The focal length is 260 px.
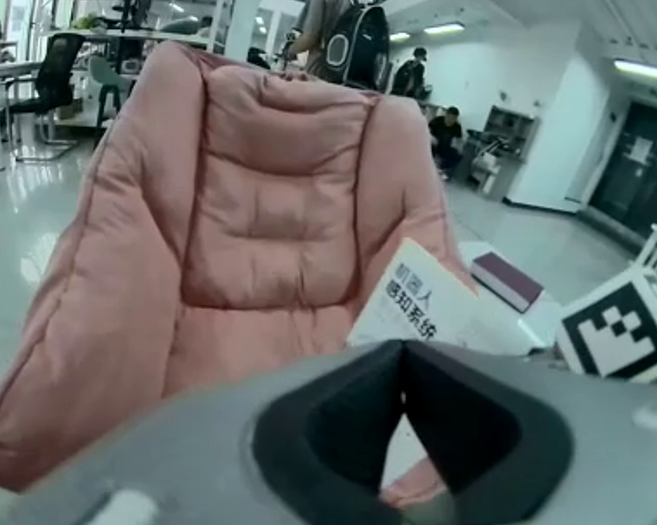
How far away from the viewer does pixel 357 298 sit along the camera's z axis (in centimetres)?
55.4

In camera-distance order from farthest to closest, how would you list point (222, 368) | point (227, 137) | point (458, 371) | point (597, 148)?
point (597, 148)
point (227, 137)
point (222, 368)
point (458, 371)

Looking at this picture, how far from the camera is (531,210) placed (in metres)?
2.965

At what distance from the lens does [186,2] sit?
1548 millimetres

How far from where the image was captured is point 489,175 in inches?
109.31

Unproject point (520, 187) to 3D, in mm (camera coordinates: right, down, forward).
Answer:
(2466, -908, 2699)

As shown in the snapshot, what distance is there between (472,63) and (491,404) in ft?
15.500

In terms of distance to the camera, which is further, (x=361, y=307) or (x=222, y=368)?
(x=361, y=307)

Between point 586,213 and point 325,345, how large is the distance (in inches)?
208.15

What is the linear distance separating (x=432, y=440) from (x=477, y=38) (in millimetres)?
4908

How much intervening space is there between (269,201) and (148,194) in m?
0.222

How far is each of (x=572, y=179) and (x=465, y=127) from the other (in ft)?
6.407

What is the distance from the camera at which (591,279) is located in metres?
1.709

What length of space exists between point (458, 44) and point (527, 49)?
1397 millimetres

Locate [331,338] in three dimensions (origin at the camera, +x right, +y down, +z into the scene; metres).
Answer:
(0.004, 0.141, 0.490)

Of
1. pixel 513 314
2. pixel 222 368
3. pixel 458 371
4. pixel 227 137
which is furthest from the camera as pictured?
pixel 513 314

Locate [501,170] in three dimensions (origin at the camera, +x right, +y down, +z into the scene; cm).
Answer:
(217.3, -112.6, 269.4)

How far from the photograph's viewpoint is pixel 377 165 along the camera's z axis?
1.728 ft

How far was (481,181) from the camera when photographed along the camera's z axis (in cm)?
293.9

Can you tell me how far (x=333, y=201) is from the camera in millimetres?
548

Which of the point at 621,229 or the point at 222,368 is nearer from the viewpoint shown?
the point at 222,368

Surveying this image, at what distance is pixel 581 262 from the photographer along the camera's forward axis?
6.401 feet

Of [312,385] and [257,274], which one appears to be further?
[257,274]
